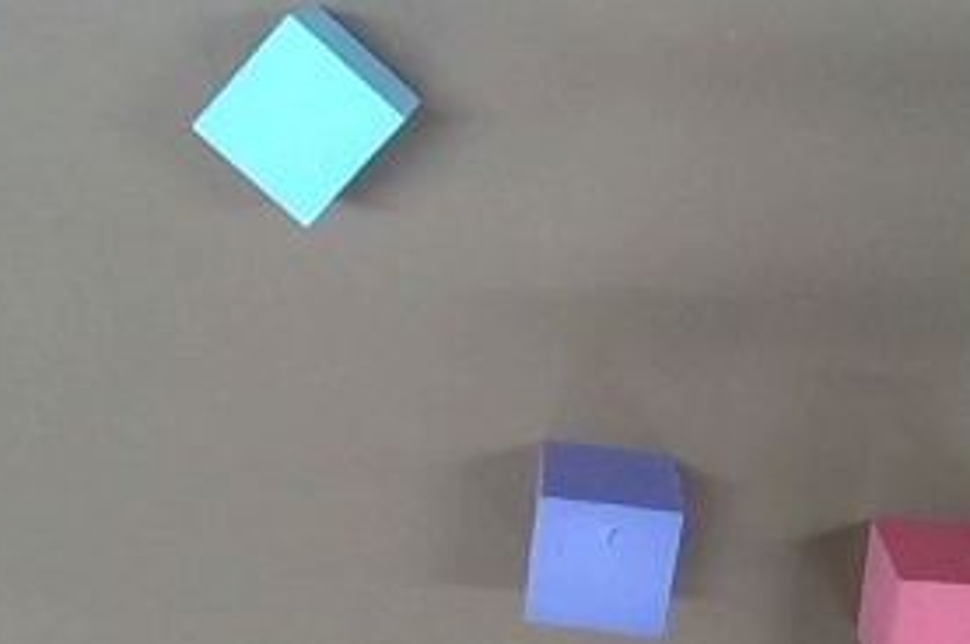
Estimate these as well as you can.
Operator: In the image, which direction should the purple cube at (607,505) be nudged to increase its distance from the light blue block at (313,103), right or left?
Robot: right
Operator: If the camera were pointing due south, would the light blue block at (313,103) be west or east of the purple cube at (607,505)?
Robot: east
